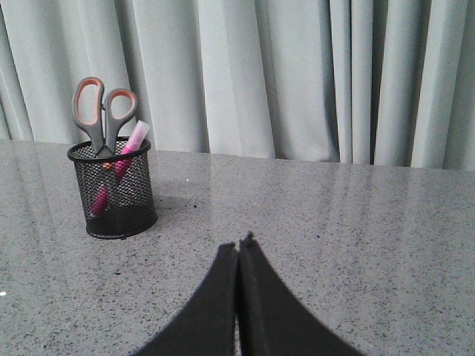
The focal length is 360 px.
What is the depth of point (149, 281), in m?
0.334
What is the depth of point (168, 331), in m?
0.068
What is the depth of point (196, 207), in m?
0.484
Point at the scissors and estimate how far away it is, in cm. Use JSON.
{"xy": [102, 146], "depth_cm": 43.9}
